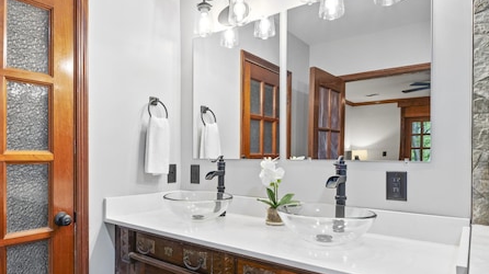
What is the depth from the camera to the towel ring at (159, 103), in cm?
196.2
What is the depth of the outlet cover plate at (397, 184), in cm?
140.4
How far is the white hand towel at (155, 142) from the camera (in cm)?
188.1
